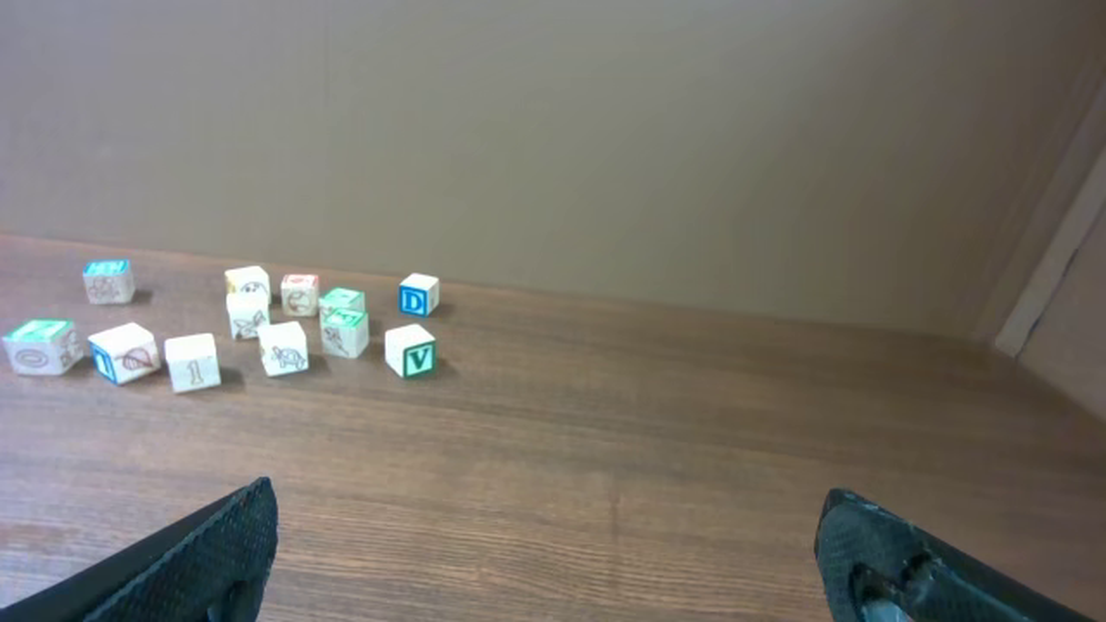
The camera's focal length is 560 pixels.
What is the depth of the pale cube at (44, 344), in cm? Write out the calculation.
Actual size ≈ 3.8 cm
Edges: (44, 320), (44, 374)
Size in the image = 374 - 320 = 54 px
Depth = focal length * actual size / size in the image = 560 * 3.8 / 54 = 39.4 cm
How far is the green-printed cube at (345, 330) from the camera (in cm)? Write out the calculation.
Actual size ≈ 3.9 cm
Edges: (345, 310), (345, 356)
Size in the image = 356 - 310 = 46 px
Depth = focal length * actual size / size in the image = 560 * 3.9 / 46 = 47.5 cm
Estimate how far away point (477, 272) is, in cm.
62.7
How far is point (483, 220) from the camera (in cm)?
60.0
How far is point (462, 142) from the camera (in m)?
0.565
